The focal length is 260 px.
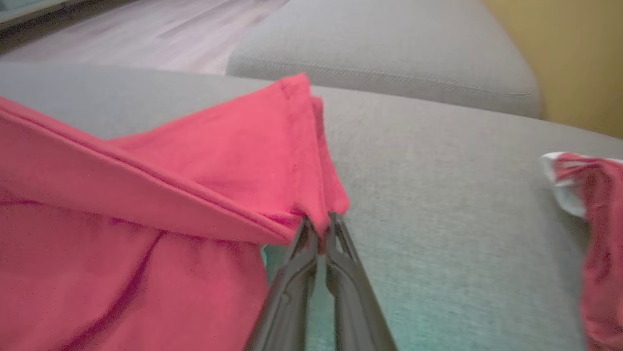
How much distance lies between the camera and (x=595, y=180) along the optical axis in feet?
0.397

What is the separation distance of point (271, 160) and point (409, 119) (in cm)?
15.5

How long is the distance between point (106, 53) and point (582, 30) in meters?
1.841

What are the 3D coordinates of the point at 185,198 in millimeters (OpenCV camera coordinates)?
(-52, 9, 106)

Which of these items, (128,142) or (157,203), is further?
(128,142)

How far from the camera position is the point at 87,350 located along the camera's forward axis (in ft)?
0.305

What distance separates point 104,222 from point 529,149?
0.998 ft

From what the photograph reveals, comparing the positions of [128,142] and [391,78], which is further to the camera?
[391,78]

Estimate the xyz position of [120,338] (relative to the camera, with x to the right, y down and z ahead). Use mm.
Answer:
(-75, 63, 93)

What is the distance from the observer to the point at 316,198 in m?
0.108

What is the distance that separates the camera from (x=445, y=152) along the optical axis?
0.647ft

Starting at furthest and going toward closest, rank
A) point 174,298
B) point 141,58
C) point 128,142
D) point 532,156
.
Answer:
1. point 141,58
2. point 532,156
3. point 128,142
4. point 174,298

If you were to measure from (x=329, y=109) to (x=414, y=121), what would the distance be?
7.7 centimetres

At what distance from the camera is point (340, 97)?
0.265 m

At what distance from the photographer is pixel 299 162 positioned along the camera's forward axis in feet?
0.416

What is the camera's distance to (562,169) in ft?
0.487

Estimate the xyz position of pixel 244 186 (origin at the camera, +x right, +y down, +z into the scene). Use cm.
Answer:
(-3.3, 0.6, 12.6)

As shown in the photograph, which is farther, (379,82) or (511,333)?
(379,82)

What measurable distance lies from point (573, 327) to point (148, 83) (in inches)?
15.23

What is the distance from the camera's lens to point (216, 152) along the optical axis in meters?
0.139

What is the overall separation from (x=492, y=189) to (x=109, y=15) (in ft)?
8.459

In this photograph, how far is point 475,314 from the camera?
0.361 ft

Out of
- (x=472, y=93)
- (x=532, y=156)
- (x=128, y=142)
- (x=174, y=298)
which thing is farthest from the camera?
(x=472, y=93)
